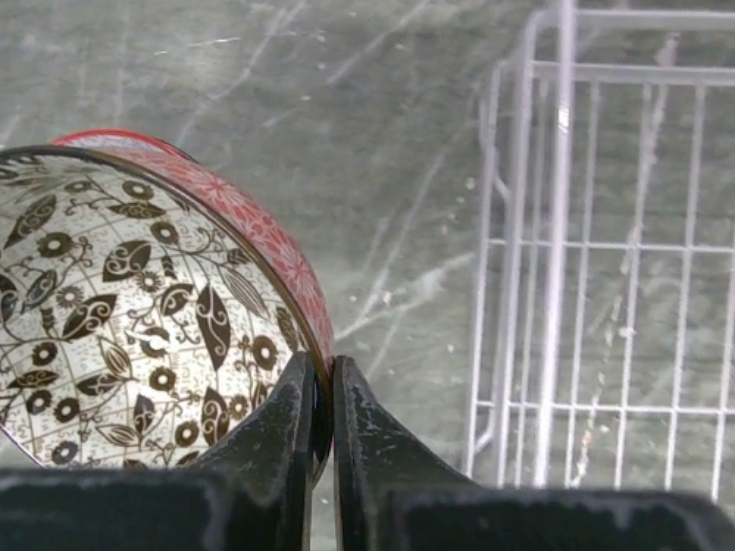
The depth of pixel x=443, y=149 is 34.2 centimetres.
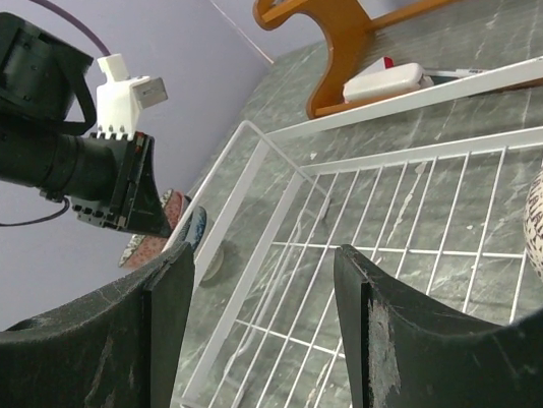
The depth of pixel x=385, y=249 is 35.8 centimetres.
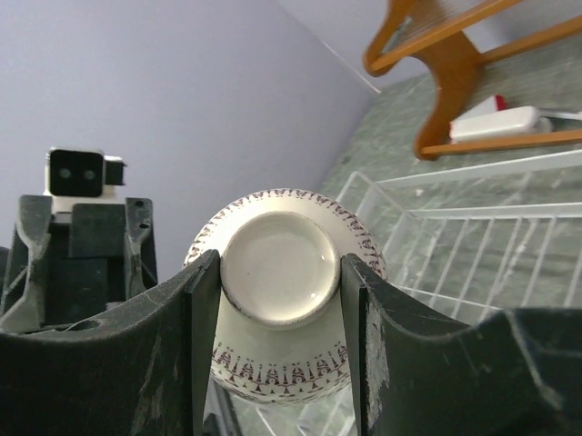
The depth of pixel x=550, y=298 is 29.0 centimetres.
